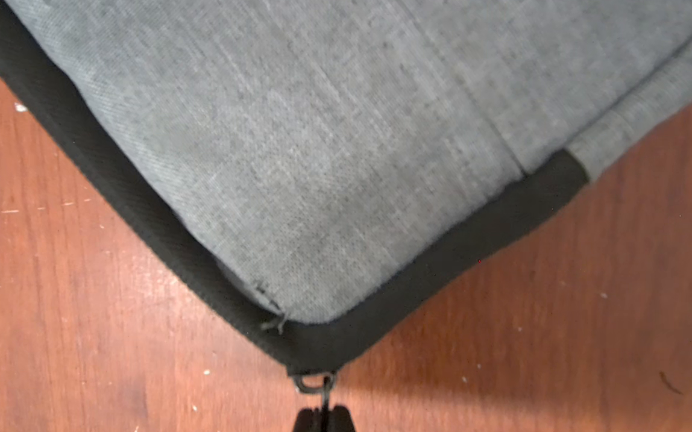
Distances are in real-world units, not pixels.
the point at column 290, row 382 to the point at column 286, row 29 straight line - 9.8 centimetres
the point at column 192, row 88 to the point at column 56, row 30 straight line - 3.7 centimetres
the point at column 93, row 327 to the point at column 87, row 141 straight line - 6.9 centimetres
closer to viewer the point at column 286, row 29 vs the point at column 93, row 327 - the point at column 286, row 29
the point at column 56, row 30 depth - 9.4 centimetres
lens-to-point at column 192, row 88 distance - 9.1 centimetres
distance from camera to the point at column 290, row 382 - 13.0 centimetres
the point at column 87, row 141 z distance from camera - 9.7 centimetres
